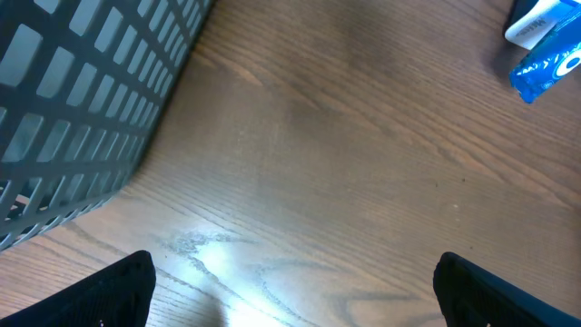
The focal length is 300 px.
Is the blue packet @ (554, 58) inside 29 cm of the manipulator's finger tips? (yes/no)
No
